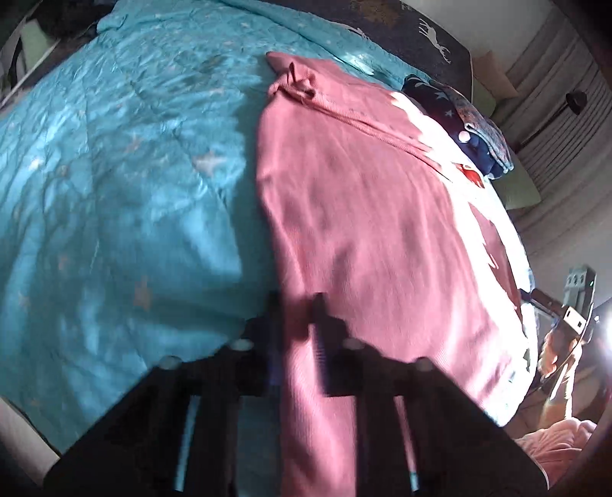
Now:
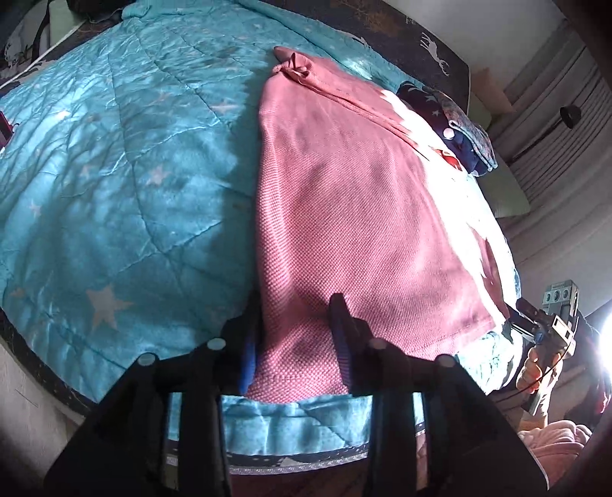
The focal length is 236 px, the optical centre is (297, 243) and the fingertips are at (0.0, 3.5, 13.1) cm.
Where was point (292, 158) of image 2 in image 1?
[310, 246]
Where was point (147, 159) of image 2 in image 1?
[127, 265]
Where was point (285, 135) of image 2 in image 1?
[297, 207]
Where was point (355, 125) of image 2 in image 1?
[377, 160]
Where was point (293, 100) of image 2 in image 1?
[299, 136]
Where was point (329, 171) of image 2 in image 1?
[357, 256]
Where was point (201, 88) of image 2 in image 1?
[180, 127]
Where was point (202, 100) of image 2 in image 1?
[183, 150]
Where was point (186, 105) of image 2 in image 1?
[163, 160]
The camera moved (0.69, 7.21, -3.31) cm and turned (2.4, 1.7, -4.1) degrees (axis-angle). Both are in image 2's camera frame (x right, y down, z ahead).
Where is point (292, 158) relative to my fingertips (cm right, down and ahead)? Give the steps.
In image 1: (310, 246)
Lens distortion: small
Without the rotation = (310, 246) rotated by (-2.4, -1.7, 4.1) degrees = (302, 257)
Shift in y = 257 - 158 = 99 px
Pixels from centre = 257 - 243 = 14 px
Depth = (focal length * move down - pixels from centre * move ahead) / shift = (236 * 7.21 - 14 * (-3.31)) / 99 = (1701.56 - (-46.34)) / 99 = 1747.9 / 99 = 17.7 cm
Right of the camera: about -0.4 cm
Down from the camera: about -6.7 cm
Offset = (right, down, depth) - fingertips = (-0.4, -6.7, 17.7) - (0.0, 3.5, 13.1) = (-0.4, -10.2, 4.6) cm
Between the fingers? no
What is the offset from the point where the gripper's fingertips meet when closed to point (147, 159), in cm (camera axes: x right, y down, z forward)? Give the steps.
In image 1: (127, 265)
Lens distortion: too large to triangulate
Depth by eye: about 14.3 cm
Right of the camera: about -11.3 cm
Down from the camera: about -6.4 cm
Offset = (right, down, depth) - fingertips = (-11.3, -6.4, 14.3) - (0.0, 3.5, 13.1) = (-11.3, -9.9, 1.2) cm
Between the fingers? no
